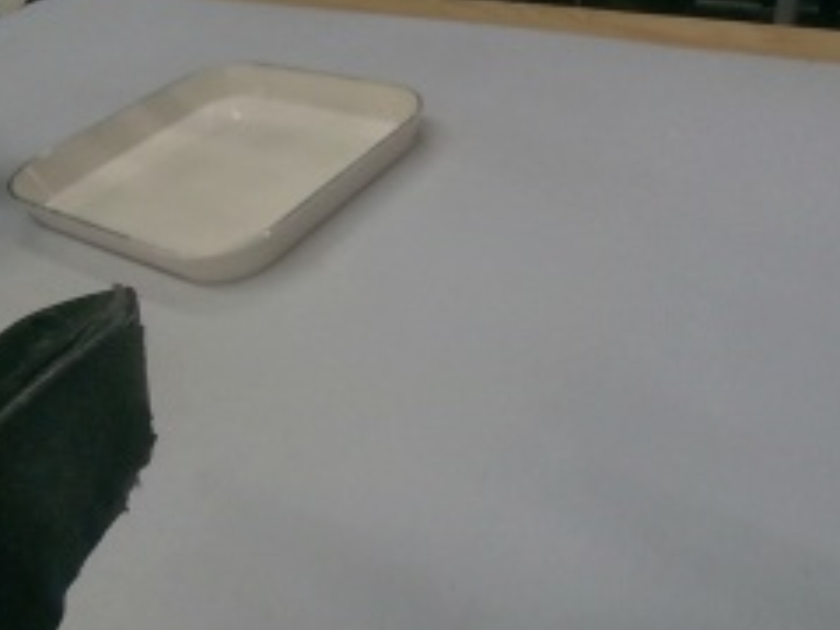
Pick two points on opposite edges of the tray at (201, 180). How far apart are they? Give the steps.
Actual size ≈ 15.5 cm
Edge pixels: (93, 242), (386, 84)
Size in pixels = √((386 − 93)² + (242 − 84)²) = 333 px
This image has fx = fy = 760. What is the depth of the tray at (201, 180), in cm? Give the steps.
Distance = focal length × actual size / size in pixels = 760 × 15.5 / 333 = 35.4 cm
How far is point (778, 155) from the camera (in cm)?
31.7
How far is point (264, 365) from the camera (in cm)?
25.0
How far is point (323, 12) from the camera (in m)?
0.535
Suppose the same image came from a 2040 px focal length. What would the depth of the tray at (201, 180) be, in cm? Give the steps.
Distance = focal length × actual size / size in pixels = 2040 × 15.5 / 333 = 95.0 cm
